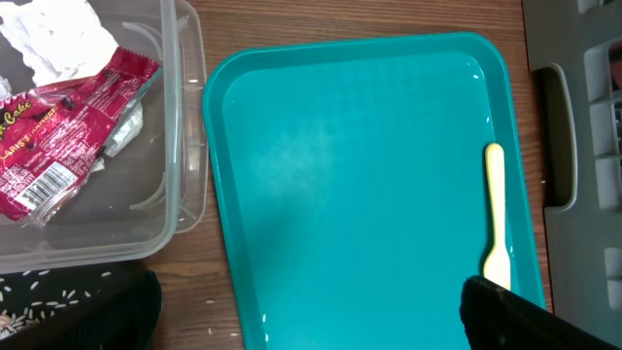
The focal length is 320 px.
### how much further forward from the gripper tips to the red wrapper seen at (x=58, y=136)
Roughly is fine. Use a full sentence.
Along the gripper's pointing direction, the red wrapper seen at (x=58, y=136) lies ahead of the fingertips by 12 centimetres.

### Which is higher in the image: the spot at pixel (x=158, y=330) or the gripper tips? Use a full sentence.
In the image, the gripper tips appear higher than the spot at pixel (x=158, y=330).

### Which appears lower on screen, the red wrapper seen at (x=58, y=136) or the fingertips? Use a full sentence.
In the frame, the fingertips appear lower than the red wrapper seen at (x=58, y=136).

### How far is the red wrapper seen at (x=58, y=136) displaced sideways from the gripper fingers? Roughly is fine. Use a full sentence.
The off-center distance of the red wrapper seen at (x=58, y=136) from the gripper centerline is 16 centimetres left.

